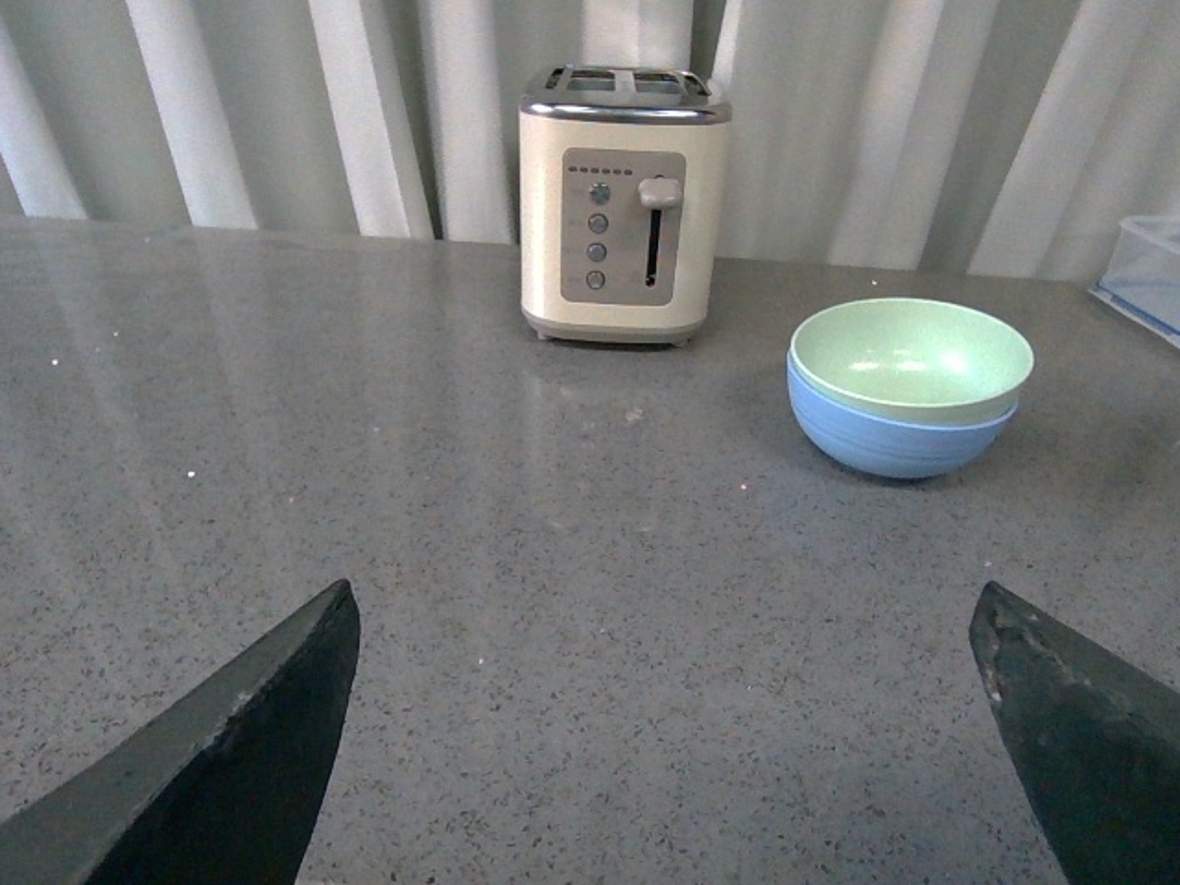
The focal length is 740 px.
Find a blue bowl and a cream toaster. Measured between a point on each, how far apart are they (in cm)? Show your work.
Blue bowl: pixel (874, 443), depth ≈ 41.5 cm
Cream toaster: pixel (624, 146), depth ≈ 49.4 cm
Offset in the image plane ≈ 24.4 cm
Depth offset = 49.4 − 41.5 = 7.9 cm
Straight-line distance = √(offset in the image plane² + depth offset²) = √(24.4² + 7.9²) = 25.6 cm
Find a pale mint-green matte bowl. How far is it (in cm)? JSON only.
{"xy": [915, 360], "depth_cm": 50.2}
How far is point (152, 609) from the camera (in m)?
0.340
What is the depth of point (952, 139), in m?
0.700
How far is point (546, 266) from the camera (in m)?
0.547
